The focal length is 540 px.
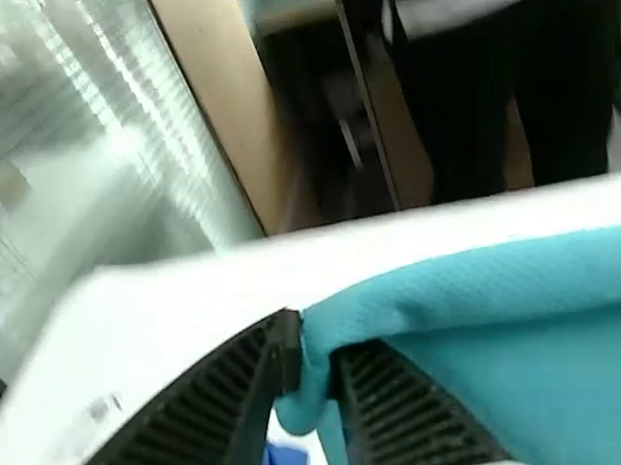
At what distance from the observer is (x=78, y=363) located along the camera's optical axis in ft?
2.049

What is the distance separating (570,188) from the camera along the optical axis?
0.601 metres

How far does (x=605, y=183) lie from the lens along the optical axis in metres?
0.592

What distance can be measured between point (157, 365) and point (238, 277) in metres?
0.134

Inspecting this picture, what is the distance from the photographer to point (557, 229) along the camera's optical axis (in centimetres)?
55.7

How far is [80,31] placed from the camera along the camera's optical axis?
3.393ft

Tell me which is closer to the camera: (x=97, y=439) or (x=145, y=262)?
(x=97, y=439)

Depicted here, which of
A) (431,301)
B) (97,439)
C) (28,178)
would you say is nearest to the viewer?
(431,301)

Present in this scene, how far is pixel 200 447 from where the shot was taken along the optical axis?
0.286 feet

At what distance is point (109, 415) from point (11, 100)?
1.807 ft

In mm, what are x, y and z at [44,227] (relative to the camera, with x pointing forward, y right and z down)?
(855, -406, -8)

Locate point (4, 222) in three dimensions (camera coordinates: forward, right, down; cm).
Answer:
(79.0, -43.0, -1.4)

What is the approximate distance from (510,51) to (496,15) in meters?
0.088

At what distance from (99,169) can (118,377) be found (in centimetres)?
53.2

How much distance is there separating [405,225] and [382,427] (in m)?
0.543

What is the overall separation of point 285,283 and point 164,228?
2.022 ft

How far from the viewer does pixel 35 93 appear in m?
0.899

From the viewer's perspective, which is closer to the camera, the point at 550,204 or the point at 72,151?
the point at 550,204

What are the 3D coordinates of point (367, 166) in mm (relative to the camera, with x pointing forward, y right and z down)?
(2310, 242, -280)

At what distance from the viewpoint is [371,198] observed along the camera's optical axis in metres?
2.123

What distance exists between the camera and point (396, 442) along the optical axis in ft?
0.285

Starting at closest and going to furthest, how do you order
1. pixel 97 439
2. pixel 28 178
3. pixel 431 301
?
pixel 431 301, pixel 97 439, pixel 28 178

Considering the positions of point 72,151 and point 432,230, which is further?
point 72,151
